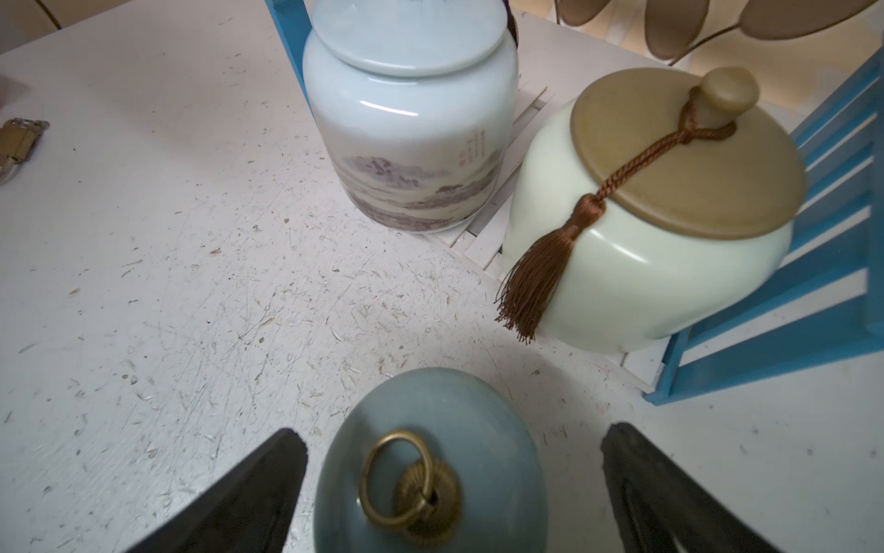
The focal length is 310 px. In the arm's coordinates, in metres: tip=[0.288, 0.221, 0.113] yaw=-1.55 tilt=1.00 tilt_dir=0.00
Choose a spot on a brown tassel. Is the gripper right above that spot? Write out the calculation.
Brown tassel: pixel (532, 279)
Spot straight below the gripper: (449, 449)
Gap right in the picture ≈ 0.040 m
Gap up in the picture ≈ 0.069 m
Picture right, in the arm's axes = (cos(yaw), sin(yaw)) = (cos(-1.55), sin(-1.55)) = (0.021, -1.000)
Picture up, in the arm's axes = (-sin(yaw), cos(yaw)) = (1.000, 0.021)
Move = gap right · picture right + gap up · picture up = 0.040 · (0.021, -1.000) + 0.069 · (1.000, 0.021) = (0.070, -0.039) m
New position = tip + move = (0.288, 0.221) + (0.070, -0.039) = (0.358, 0.182) m
Length of the move = √(0.070² + (-0.039)²) = 0.080 m
Lined up (within 0.02 m)? 0.080 ≥ 0.02, so no
